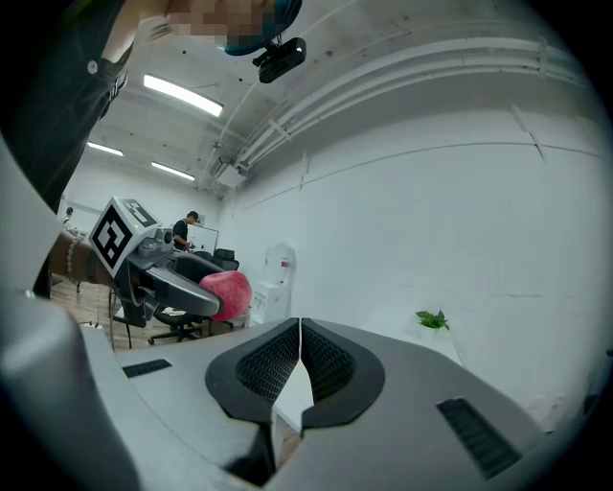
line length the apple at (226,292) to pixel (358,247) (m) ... 1.13
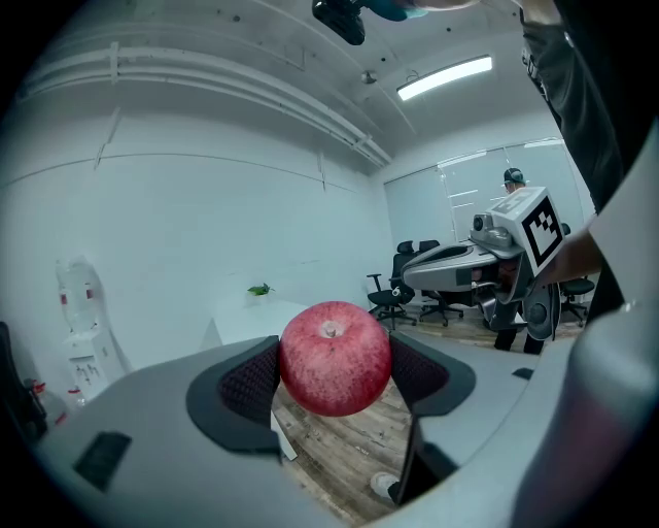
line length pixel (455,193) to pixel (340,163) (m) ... 1.98
